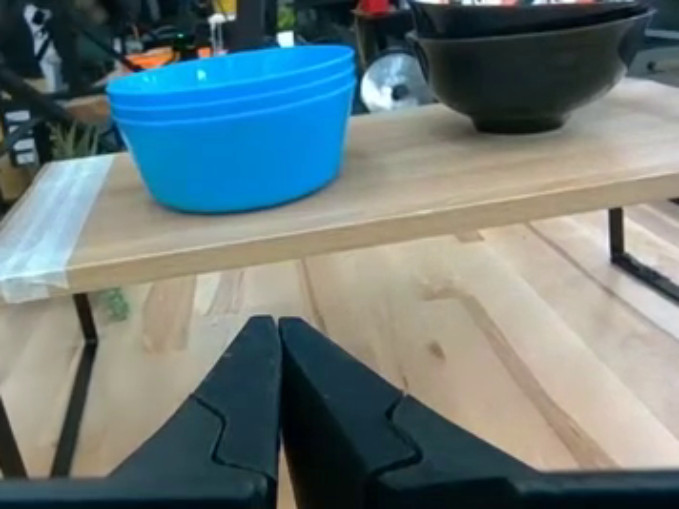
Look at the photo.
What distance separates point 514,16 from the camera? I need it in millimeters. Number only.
301
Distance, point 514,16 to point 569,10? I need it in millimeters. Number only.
23
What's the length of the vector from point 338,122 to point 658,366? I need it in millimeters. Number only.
260
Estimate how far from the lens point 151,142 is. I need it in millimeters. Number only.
264
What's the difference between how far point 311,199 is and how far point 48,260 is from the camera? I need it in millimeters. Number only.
43
